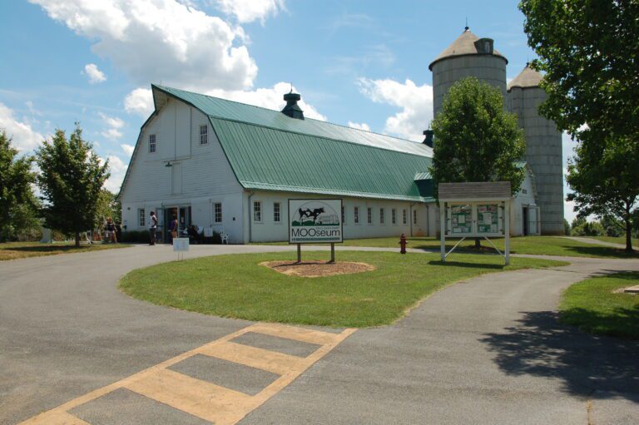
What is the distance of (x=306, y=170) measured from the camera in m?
36.2

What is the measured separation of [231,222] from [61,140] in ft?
34.3

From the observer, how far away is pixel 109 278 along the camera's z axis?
47.7 ft

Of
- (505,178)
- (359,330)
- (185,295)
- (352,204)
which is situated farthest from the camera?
(352,204)

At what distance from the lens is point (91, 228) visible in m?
26.4

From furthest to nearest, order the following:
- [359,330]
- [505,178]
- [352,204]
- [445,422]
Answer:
[352,204] > [505,178] > [359,330] > [445,422]

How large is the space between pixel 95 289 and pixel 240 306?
4.62 metres

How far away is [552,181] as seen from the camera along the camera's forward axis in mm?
49750

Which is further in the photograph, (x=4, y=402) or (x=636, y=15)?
(x=636, y=15)

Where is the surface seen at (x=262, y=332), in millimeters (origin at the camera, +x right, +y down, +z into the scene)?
(-930, 1954, 8422)

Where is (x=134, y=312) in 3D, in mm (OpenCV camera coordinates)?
(-3605, 1944, 10055)

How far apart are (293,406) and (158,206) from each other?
32.1m

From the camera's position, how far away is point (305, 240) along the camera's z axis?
1792 cm

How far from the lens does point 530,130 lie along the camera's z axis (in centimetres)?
5031

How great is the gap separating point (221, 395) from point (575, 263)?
21.5 m

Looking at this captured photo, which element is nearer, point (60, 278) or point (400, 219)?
point (60, 278)

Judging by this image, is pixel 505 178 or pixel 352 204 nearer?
pixel 505 178

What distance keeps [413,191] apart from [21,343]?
41.2 metres

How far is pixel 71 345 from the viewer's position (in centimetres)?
767

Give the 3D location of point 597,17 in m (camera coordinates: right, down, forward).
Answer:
(4.73, -3.31, 8.77)

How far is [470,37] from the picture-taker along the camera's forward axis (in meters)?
47.6

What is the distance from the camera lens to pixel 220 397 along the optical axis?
5.63 meters

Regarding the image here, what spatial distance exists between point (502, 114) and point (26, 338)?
2794 centimetres
